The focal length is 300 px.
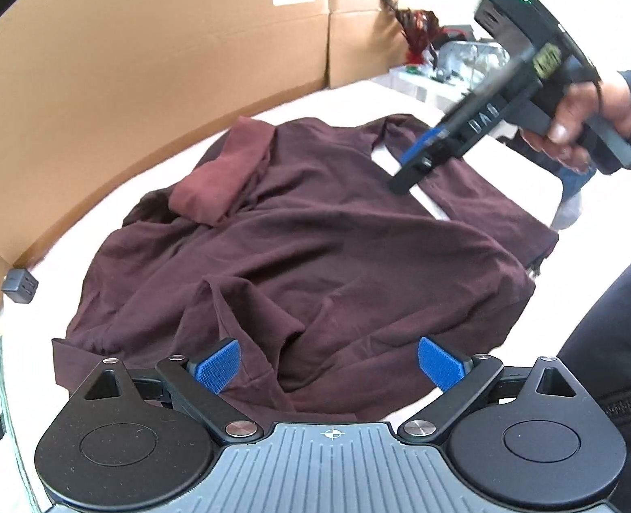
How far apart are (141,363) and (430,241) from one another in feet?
1.00

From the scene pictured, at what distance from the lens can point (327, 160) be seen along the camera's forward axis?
0.39m

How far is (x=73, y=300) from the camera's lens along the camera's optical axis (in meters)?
0.32

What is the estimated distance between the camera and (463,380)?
7.6 cm

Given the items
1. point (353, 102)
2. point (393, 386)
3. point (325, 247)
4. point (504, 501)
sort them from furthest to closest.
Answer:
point (353, 102) → point (325, 247) → point (393, 386) → point (504, 501)

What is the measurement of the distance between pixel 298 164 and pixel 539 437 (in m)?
0.38

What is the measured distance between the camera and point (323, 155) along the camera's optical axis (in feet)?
1.29

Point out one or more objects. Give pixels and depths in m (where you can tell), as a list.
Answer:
- maroon shirt (302,252): 0.299 m
- cardboard wall (156,73): 0.334 m
- small dark adapter (20,285)

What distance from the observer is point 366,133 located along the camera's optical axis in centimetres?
40.5

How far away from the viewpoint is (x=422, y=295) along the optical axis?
0.26 meters

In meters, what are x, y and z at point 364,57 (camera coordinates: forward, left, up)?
(0.541, -0.097, 0.420)

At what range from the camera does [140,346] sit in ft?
0.86

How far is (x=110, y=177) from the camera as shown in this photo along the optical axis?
390 mm

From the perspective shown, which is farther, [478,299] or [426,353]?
[478,299]

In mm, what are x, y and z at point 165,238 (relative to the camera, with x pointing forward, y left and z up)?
(317, 169, 23)

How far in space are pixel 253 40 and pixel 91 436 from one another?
1.695 feet

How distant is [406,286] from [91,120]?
0.45m

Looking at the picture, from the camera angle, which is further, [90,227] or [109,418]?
[90,227]
